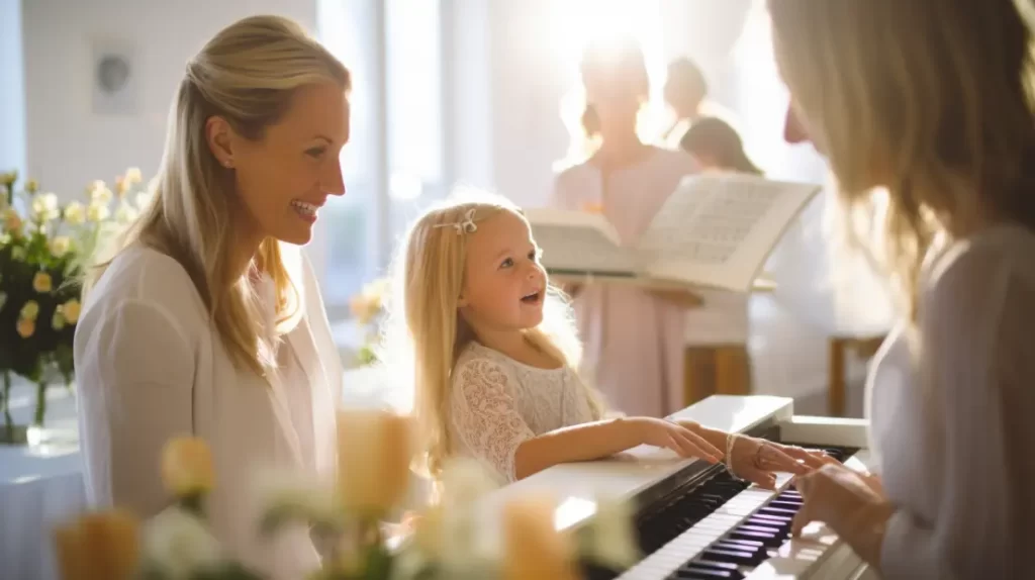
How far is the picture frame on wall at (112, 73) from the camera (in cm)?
361.1
